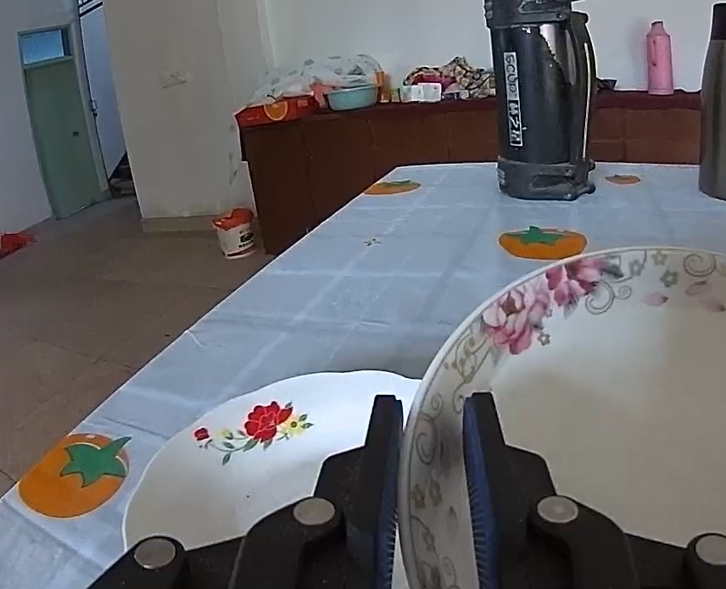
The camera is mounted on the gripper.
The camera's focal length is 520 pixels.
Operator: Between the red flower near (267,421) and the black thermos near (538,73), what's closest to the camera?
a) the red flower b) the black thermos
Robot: a) the red flower
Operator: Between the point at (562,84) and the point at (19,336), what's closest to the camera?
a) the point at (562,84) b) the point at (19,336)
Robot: a) the point at (562,84)
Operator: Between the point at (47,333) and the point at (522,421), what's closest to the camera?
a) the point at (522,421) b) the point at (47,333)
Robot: a) the point at (522,421)
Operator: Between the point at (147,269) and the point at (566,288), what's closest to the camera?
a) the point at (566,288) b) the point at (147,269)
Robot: a) the point at (566,288)
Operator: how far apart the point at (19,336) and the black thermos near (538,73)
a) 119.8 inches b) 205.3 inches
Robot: a) 119.8 inches
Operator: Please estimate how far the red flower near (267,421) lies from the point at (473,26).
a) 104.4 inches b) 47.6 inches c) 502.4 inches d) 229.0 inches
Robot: a) 104.4 inches
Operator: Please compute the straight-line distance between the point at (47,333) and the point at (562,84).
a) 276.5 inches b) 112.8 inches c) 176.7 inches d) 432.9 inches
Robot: b) 112.8 inches
